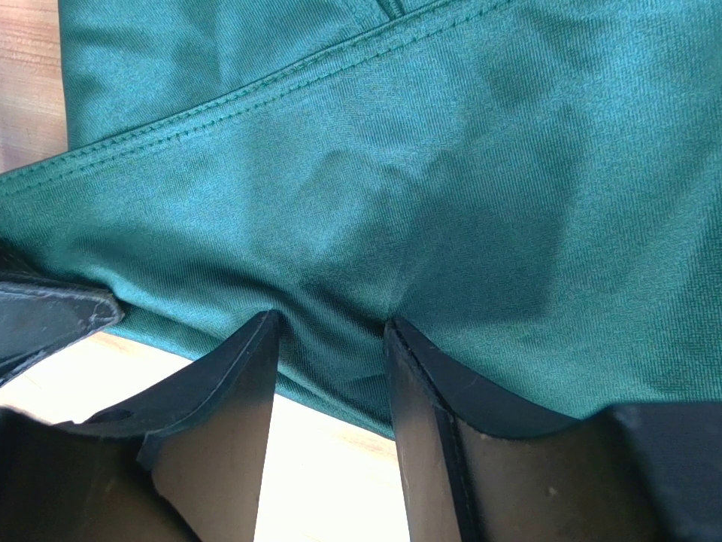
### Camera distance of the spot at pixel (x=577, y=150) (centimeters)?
About 11.9 cm from the camera.

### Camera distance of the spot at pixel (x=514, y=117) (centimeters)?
About 12.1 cm from the camera.

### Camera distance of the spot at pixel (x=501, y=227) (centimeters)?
About 13.0 cm from the camera.

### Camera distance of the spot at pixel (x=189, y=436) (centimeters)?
About 6.2 cm from the camera.

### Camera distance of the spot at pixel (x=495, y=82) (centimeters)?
About 11.9 cm from the camera.

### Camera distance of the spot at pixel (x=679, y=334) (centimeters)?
About 12.4 cm from the camera.

